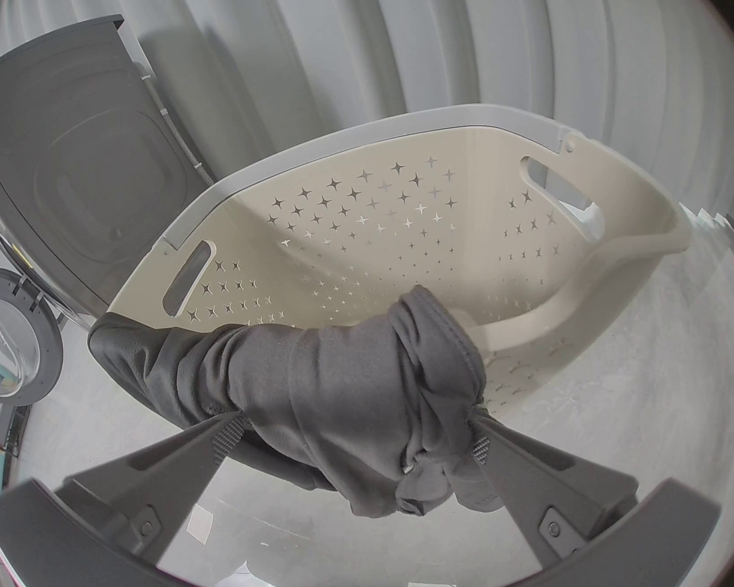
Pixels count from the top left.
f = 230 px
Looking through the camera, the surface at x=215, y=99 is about 42.1 cm away.
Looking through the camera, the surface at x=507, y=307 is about 28.0 cm away.
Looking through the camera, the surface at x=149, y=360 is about 8.7 cm away.
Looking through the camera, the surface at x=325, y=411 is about 8.1 cm away.
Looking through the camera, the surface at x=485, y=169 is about 23.5 cm away.
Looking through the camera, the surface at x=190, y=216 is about 22.3 cm away.
